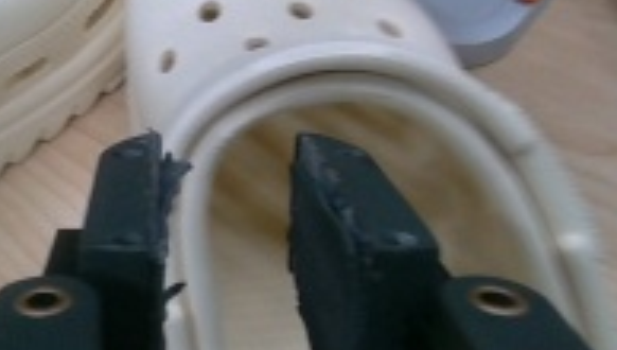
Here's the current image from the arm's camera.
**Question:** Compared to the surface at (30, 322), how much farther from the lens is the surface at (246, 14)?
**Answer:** 12.4 cm.

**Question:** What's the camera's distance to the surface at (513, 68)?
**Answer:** 26.3 cm.

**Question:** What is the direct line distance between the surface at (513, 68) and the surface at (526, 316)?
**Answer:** 20.3 cm.

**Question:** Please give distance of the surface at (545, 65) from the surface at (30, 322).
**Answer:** 23.3 cm.

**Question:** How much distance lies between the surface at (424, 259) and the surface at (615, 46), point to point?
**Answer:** 21.8 cm.

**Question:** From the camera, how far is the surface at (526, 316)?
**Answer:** 7.3 cm.

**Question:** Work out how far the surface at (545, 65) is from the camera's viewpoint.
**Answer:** 26.3 cm.

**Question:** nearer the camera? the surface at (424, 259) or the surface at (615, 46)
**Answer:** The surface at (424, 259).

